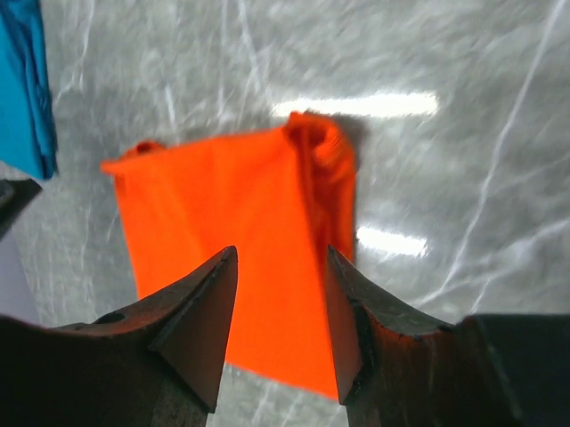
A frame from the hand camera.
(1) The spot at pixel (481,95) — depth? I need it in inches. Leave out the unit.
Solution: 7.1
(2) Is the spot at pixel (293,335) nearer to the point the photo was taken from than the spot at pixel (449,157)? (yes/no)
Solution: No.
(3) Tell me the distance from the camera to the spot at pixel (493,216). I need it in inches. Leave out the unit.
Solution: 7.6
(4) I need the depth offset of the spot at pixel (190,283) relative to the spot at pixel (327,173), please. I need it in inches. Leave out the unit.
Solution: -4.8
